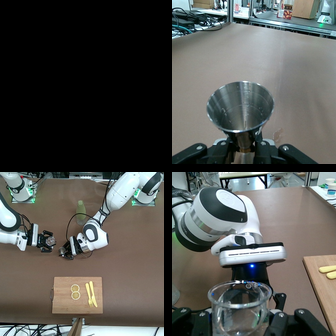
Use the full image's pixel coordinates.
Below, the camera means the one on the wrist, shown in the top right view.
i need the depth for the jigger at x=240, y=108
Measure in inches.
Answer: roughly 5.1in
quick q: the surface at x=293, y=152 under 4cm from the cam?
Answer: no
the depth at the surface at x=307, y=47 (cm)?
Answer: roughly 70.9cm
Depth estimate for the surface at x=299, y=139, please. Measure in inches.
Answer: roughly 8.6in
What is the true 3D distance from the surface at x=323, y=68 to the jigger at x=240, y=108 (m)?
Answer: roughly 0.459m
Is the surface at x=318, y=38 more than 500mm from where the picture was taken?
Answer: yes
